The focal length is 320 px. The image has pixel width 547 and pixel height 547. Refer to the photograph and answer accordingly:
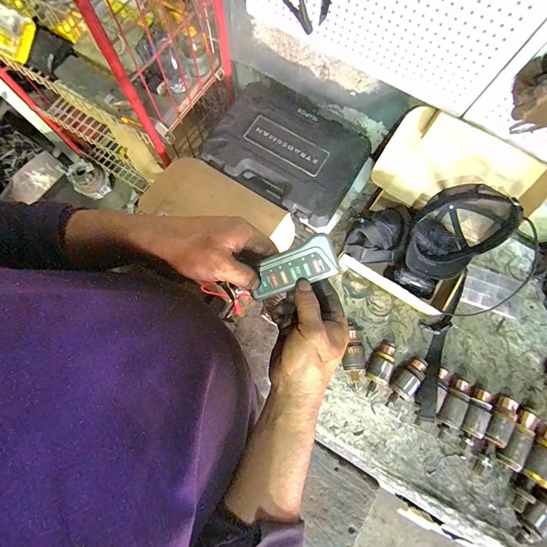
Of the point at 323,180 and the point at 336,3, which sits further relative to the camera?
the point at 323,180

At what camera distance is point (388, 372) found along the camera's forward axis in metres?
0.726

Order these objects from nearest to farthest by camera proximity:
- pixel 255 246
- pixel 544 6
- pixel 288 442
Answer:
pixel 288 442 < pixel 255 246 < pixel 544 6

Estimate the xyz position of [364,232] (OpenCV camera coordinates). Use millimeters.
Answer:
(184, -84, 644)

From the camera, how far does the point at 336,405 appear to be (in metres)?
0.754

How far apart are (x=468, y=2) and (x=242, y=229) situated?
50.0cm

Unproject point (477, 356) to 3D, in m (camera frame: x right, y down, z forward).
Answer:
(0.506, 0.207, 0.786)

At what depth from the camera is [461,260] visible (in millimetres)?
732

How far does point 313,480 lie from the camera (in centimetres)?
78.8

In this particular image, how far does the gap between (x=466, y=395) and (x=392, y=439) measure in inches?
7.81

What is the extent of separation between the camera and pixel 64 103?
1.099 metres

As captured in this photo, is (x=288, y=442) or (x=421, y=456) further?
(x=421, y=456)

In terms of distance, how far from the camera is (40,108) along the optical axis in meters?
1.088

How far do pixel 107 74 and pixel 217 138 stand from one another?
37.0 centimetres

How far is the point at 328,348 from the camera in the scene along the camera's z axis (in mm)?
322

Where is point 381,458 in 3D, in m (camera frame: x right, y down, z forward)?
(0.250, 0.429, 0.734)

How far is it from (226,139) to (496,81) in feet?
1.836

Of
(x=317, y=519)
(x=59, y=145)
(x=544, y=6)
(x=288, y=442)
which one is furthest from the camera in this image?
(x=59, y=145)

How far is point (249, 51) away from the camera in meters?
0.819

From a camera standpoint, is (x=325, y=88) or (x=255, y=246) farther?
(x=325, y=88)

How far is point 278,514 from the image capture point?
287 mm

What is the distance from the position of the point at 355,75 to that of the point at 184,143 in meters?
0.506

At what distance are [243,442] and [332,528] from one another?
2.089 feet
